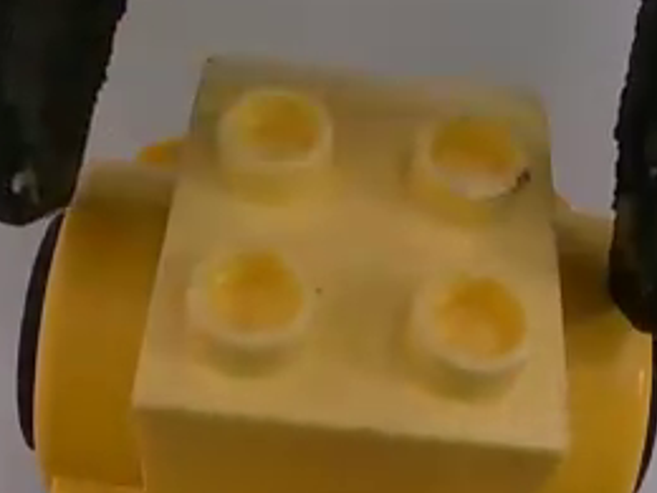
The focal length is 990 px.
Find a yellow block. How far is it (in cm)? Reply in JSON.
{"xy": [355, 350], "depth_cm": 7.6}
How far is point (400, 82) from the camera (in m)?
0.089
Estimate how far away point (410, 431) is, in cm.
7.3
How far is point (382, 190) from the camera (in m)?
0.083
